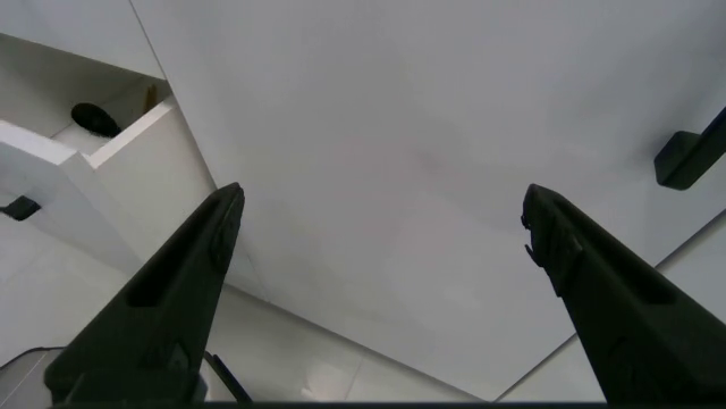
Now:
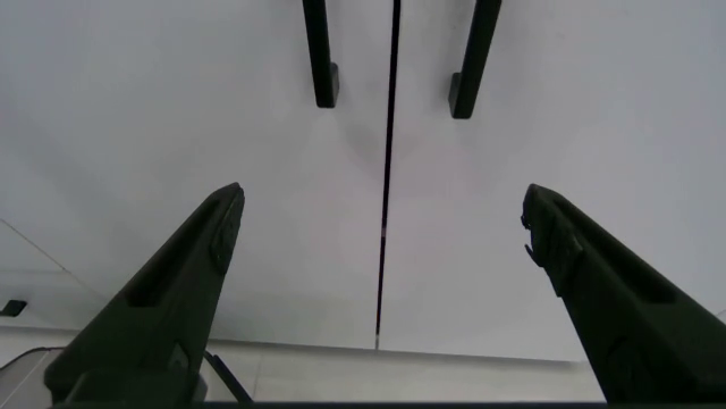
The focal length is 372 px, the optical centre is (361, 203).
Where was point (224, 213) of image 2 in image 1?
on the gripper
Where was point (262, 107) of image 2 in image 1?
[567, 151]
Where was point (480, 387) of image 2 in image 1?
out of view
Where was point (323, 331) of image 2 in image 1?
[453, 360]
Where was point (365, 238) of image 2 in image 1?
hidden
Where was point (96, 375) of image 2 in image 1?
on the gripper
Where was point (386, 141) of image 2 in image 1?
[705, 224]
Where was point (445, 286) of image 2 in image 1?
hidden
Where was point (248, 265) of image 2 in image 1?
[421, 283]
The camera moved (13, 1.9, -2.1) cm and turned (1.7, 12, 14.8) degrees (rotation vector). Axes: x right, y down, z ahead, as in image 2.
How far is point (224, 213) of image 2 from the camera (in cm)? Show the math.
In image 1: it moves with the camera, so can't triangulate
Depth by eye ≈ 10.4 cm
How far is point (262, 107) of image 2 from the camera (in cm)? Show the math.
In image 1: (567, 151)
Lens distortion: small
Corrected for the turn = (567, 151) rotated by (-1.7, -12, -14.8) degrees = (458, 129)
Shift in x = 458 - 262 = 196 px
Pixels from centre = 458 - 361 = 97 px
Depth = (focal length × move right - pixels from centre × move ahead) / shift = (372 × 13 - 97 × (-2.1)) / 196 = (4836 - (-203.7)) / 196 = 5039.7 / 196 = 25.7 cm
